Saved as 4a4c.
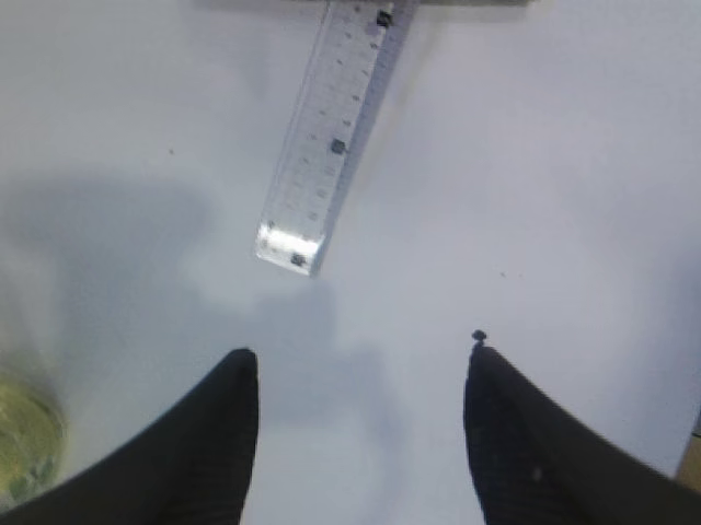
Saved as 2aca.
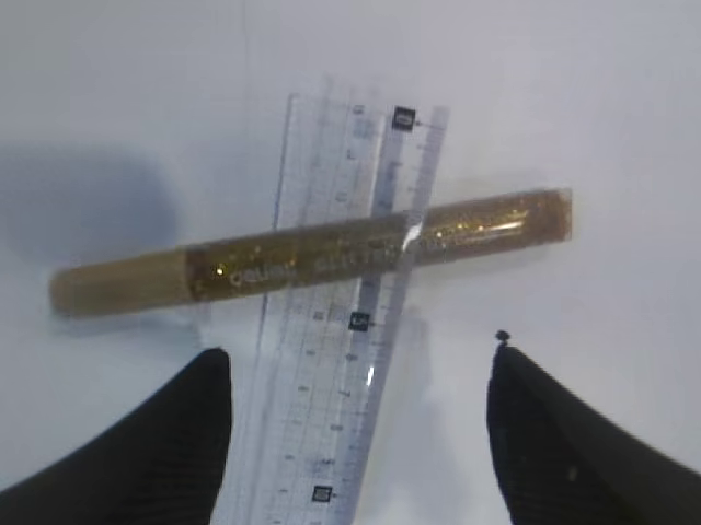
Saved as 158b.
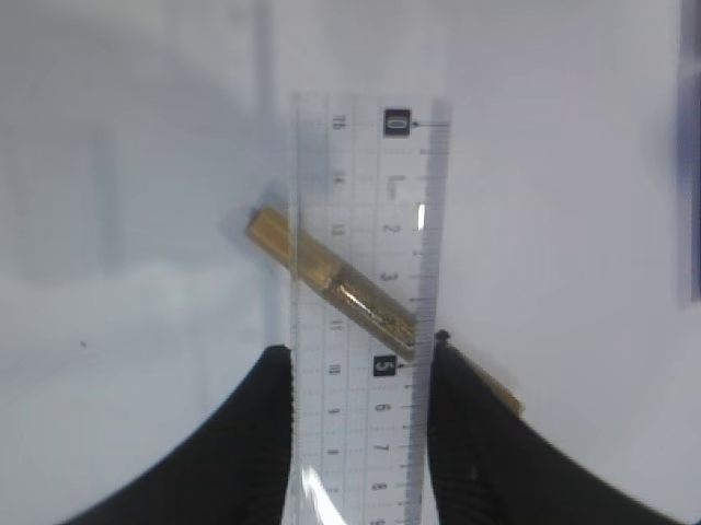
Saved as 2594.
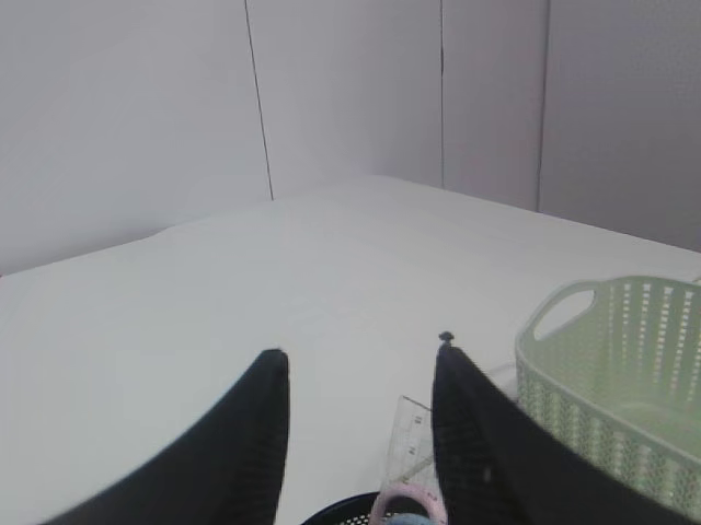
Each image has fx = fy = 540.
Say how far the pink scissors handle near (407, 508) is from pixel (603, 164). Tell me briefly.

Close to 108.0 cm.

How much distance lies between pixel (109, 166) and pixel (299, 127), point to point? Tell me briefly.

Around 30.0 cm.

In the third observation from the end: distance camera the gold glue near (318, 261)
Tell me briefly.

Depth: 13.4 cm.

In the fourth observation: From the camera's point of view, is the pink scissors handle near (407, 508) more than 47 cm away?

no

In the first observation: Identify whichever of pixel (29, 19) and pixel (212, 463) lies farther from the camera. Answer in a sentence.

Pixel (29, 19) is deeper.

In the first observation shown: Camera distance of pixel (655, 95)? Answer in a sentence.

The camera is 21.6 cm from pixel (655, 95).

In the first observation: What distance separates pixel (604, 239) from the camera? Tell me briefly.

Approximately 22.3 cm.

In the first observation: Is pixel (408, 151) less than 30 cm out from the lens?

yes

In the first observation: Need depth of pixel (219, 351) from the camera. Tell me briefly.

Somewhere near 23.6 cm.

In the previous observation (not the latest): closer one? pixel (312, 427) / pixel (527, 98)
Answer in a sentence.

Pixel (312, 427) is closest.

